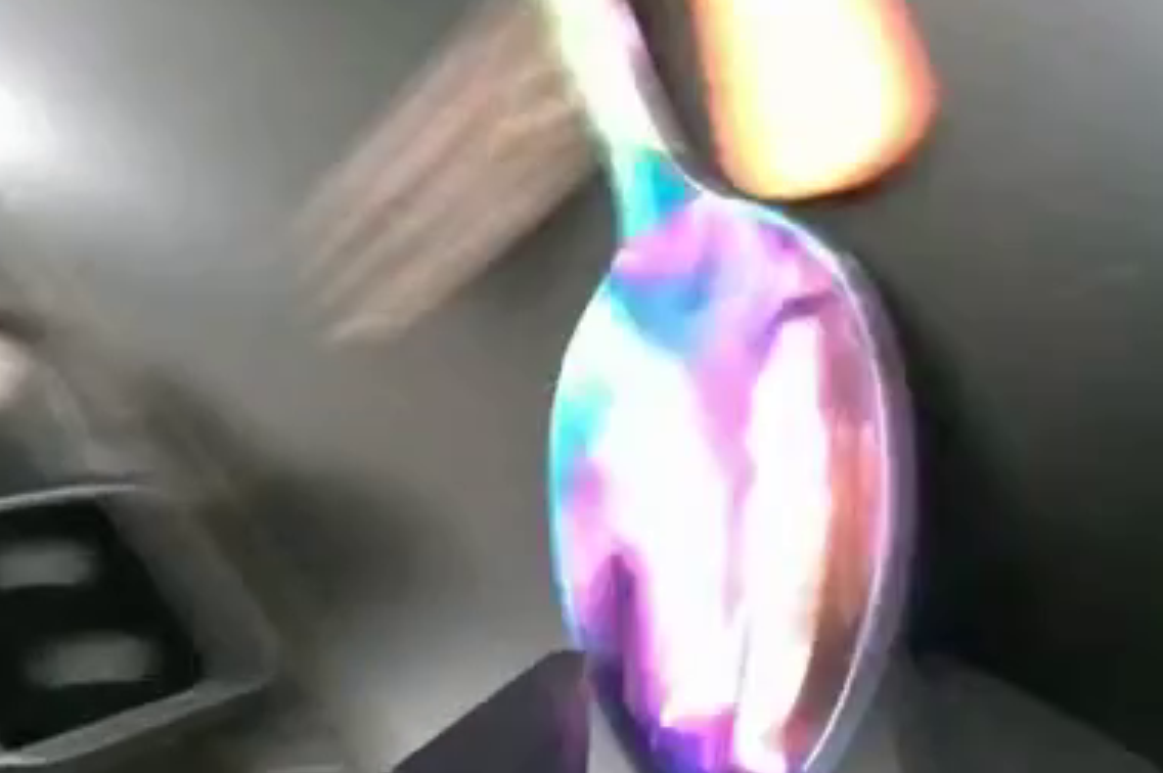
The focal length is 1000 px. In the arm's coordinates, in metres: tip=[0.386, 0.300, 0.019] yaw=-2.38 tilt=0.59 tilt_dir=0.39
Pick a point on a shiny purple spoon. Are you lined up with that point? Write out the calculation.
Shiny purple spoon: at (734, 550)
Spot straight below the gripper: (746, 687)
Error right in the picture ≈ 0.002 m
Error up in the picture ≈ 0.016 m
Picture right, in the arm's axes = (cos(yaw), sin(yaw)) = (cos(-2.38), sin(-2.38)) = (-0.724, -0.690)
Picture up, in the arm's axes = (-sin(yaw), cos(yaw)) = (0.690, -0.724)
Move = error right × picture right + error up × picture up = 0.002 × (-0.724, -0.690) + 0.016 × (0.690, -0.724) = (0.010, -0.013) m
Goal = tip + move = (0.386, 0.300) + (0.010, -0.013) = (0.396, 0.287) m
Length of the move = √(0.010² + (-0.013)²) = 0.016 m
Lined up (within 0.02 m)? 0.016 < 0.02, so yes
